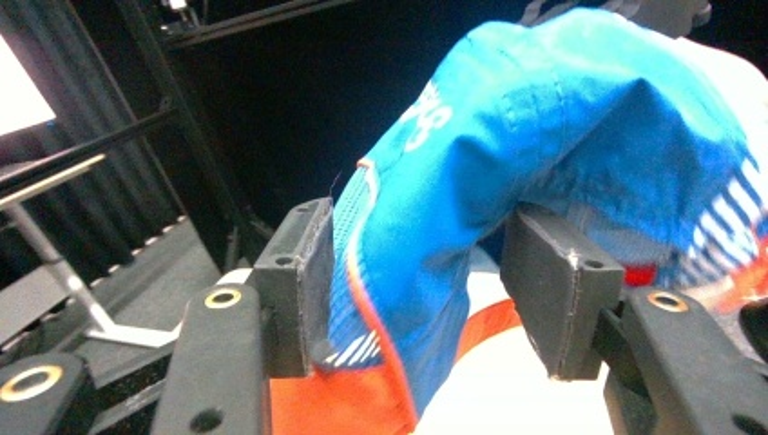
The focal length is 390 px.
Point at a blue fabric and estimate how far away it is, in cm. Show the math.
Location: (564, 115)
Edges: (331, 292), (693, 71)
Size in pixels = sqrt((693 - 331)**2 + (292 - 71)**2) = 424 px
Actual size ~ 11.0 cm
Distance = focal length * actual size / size in pixels = 390 * 11.0 / 424 = 10.1 cm
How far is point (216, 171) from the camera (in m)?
1.406
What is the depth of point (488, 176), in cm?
8.9
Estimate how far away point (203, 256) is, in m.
2.114
